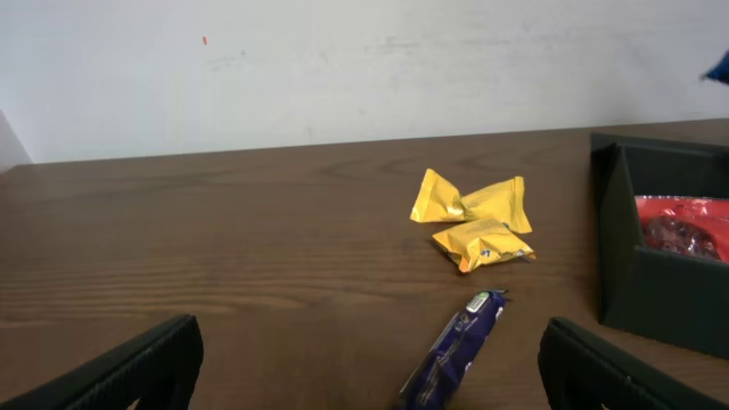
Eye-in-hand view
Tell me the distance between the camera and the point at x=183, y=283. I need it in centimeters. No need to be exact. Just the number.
35
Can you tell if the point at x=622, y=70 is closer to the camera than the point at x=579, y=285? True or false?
False.
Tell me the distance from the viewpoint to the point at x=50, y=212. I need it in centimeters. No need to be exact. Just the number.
48
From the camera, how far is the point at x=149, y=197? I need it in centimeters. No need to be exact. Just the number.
50
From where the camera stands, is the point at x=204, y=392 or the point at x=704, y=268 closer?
point at x=704, y=268
